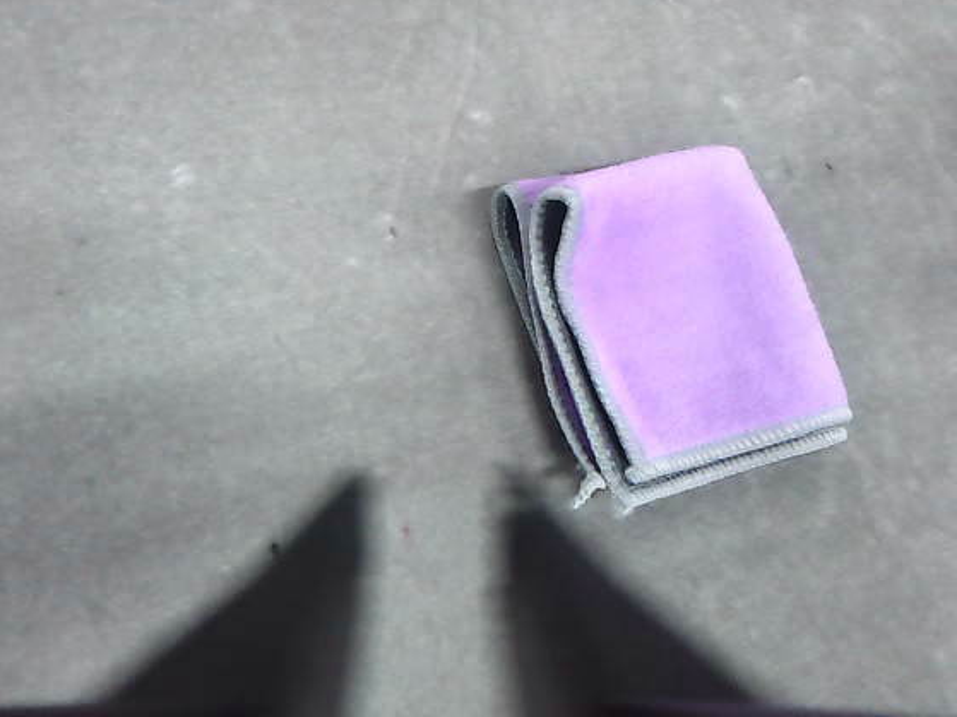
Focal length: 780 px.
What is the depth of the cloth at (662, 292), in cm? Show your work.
Real size ≈ 12.6 cm
Opposite edges: (623, 162), (719, 478)
Size in pixels = √((719 - 623)² + (478 - 162)²) = 330 px
Depth = focal length · real size / size in pixels = 780 · 12.6 / 330 = 29.8 cm
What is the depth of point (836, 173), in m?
0.371
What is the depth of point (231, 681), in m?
0.072
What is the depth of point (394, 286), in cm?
29.6
